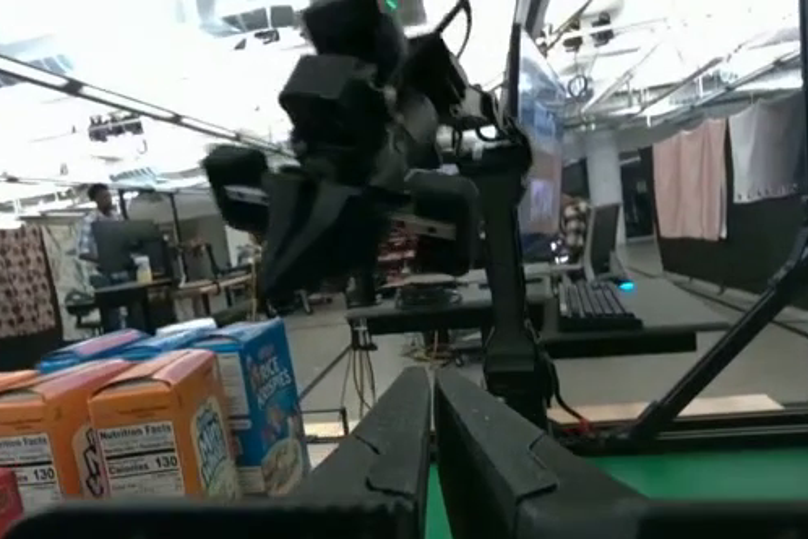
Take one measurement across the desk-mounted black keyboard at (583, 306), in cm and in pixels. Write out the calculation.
Real size ≈ 13.8 cm
Edge pixels: (558, 306), (623, 306)
Size in pixels = 623 − 558 = 65 px
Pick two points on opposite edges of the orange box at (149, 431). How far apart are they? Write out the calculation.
Real size ≈ 7.0 cm
Edge pixels: (99, 439), (226, 421)
Size in pixels = √((226 − 99)² + (439 − 421)²) = 128 px
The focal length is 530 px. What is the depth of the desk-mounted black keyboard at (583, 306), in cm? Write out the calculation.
Depth = focal length × real size ÷ size in pixels = 530 × 13.8 ÷ 65 = 112.5 cm
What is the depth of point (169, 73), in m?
4.409
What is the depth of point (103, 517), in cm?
3.5
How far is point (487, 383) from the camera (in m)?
0.689
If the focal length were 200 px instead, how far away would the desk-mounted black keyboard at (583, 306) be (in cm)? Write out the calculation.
Depth = focal length × real size ÷ size in pixels = 200 × 13.8 ÷ 65 = 42.5 cm
